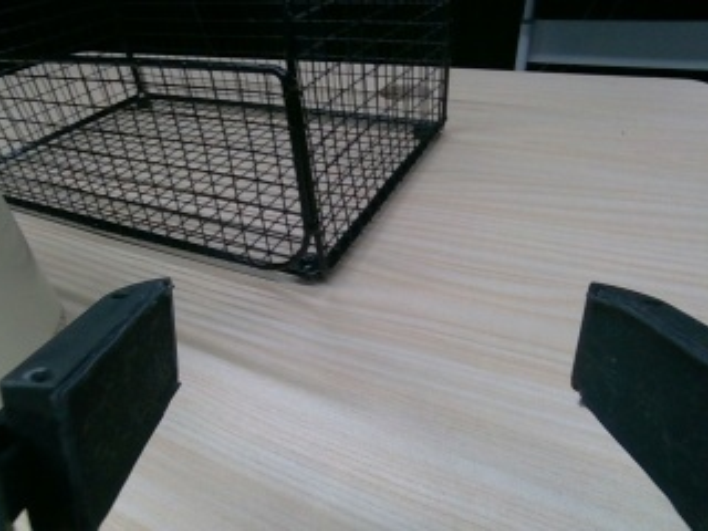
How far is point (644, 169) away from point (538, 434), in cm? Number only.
22.0
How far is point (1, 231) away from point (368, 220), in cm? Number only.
17.4
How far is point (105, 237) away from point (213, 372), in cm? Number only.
14.3
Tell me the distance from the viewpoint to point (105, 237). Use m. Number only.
0.283
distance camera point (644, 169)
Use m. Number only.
0.310
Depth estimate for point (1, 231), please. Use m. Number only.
0.167
